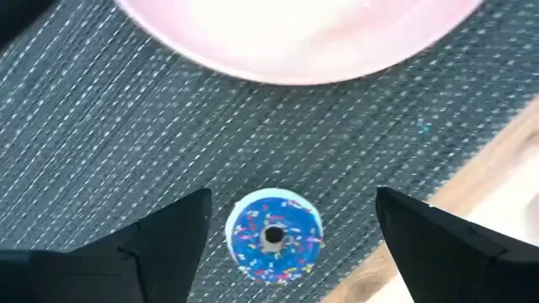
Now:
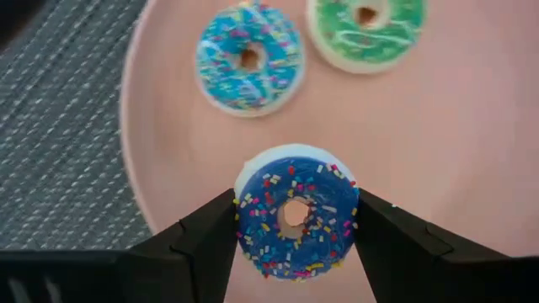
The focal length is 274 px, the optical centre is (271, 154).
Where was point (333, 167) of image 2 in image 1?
moved
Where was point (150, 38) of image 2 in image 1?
out of view
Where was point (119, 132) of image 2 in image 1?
out of view
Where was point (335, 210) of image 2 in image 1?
moved
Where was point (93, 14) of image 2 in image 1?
out of view
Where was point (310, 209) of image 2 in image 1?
moved
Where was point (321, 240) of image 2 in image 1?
moved
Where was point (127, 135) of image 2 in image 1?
out of view
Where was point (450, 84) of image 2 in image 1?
out of view
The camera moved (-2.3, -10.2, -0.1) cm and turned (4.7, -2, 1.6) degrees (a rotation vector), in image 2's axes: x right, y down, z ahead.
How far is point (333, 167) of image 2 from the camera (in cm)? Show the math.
Same point in image 1: it moved, so can't triangulate
Depth by eye ≈ 9.1 cm
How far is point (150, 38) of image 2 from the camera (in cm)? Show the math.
Same point in image 1: out of view, so can't triangulate
Depth by eye ≈ 11.6 cm
